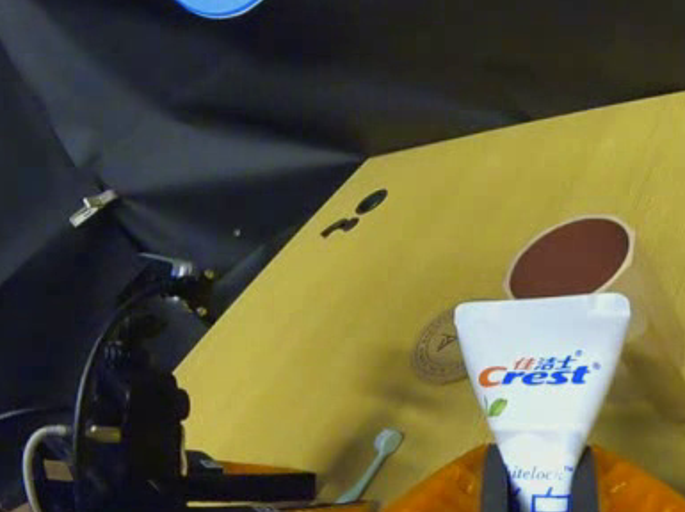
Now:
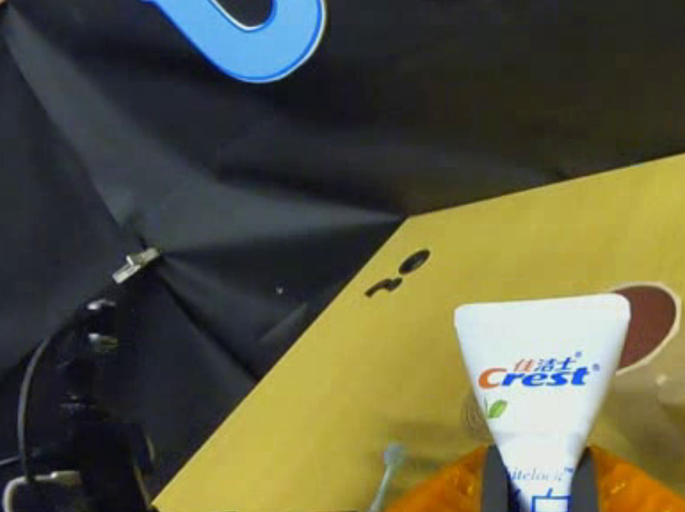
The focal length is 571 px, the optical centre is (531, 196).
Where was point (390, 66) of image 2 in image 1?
[352, 4]
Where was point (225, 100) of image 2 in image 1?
[185, 37]
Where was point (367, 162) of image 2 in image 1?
[328, 101]
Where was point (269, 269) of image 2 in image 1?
[226, 210]
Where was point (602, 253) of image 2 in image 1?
[558, 196]
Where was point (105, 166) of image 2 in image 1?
[67, 109]
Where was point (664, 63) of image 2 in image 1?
[631, 6]
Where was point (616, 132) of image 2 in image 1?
[579, 75]
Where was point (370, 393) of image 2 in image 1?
[322, 336]
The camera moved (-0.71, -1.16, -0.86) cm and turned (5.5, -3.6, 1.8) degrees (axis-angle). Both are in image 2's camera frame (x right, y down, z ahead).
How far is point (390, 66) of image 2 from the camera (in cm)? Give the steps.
Same point in image 1: (352, 4)
Lens distortion: too large to triangulate
Estimated depth: about 62.6 cm
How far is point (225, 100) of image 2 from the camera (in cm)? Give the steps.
Same point in image 1: (185, 37)
Lens distortion: too large to triangulate
Estimated depth: about 74.9 cm
